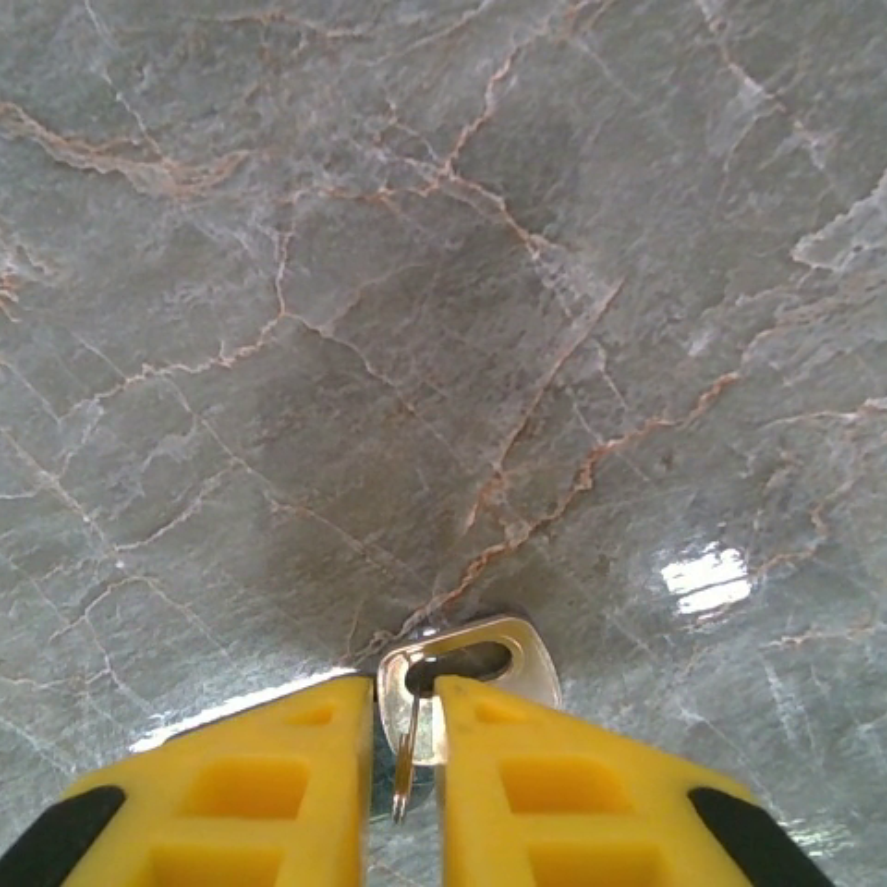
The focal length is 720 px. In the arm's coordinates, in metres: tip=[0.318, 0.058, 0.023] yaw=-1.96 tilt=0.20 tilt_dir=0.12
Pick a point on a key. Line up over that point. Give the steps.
Key: at (473, 662)
Going straight down, the gripper lands at: (410, 677)
Offset right in the picture ≈ 0.009 m
Offset up in the picture ≈ 0.002 m
Picture right, in the arm's axes = (cos(yaw), sin(yaw)) = (cos(-1.96), sin(-1.96)) = (-0.379, -0.925)
Picture up, in the arm's axes = (-sin(yaw), cos(yaw)) = (0.925, -0.379)
Move = offset right × picture right + offset up × picture up = 0.009 × (-0.379, -0.925) + 0.002 × (0.925, -0.379) = (-0.002, -0.009) m
Goal = tip + move = (0.318, 0.058) + (-0.002, -0.009) = (0.316, 0.049) m
Length of the move = √((-0.002)² + (-0.009)²) = 0.009 m
Lined up before moving (within 0.02 m)? 0.009 < 0.02, so yes
